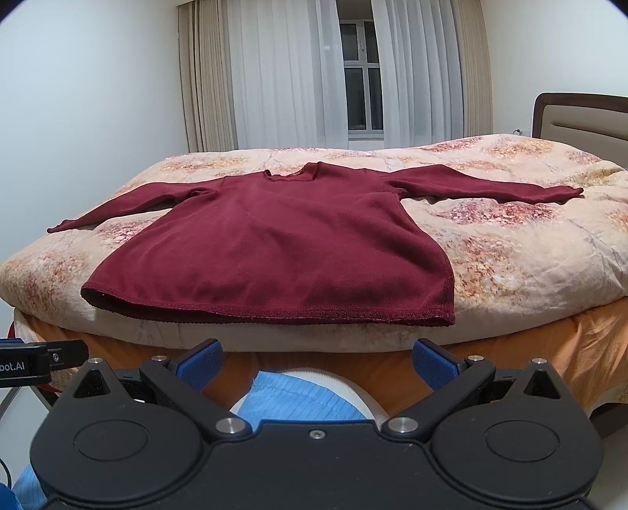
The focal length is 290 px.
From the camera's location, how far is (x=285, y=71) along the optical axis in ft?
7.832

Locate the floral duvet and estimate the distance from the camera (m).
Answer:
(510, 251), 0.251 m

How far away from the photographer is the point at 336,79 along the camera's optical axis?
2452mm

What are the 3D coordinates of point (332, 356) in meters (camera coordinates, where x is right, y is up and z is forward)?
(0.013, -0.076, 0.254)

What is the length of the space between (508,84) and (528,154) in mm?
2164

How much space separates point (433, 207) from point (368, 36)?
356.6cm

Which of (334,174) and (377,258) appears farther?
(334,174)

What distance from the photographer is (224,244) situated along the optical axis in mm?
293

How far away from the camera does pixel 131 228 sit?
38.5cm

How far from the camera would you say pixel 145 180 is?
2.372 feet

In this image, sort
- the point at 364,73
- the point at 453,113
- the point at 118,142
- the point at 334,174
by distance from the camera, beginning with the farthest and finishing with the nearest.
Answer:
the point at 364,73 > the point at 453,113 > the point at 118,142 > the point at 334,174

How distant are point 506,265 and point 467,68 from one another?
318.8cm

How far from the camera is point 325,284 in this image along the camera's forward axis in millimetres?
228

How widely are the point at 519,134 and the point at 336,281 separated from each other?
280.2 cm

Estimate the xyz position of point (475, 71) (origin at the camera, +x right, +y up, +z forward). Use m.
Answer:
(1.653, 2.090, 2.208)

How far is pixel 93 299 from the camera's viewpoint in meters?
0.243

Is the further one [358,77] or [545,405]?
[358,77]

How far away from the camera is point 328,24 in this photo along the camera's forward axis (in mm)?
2152
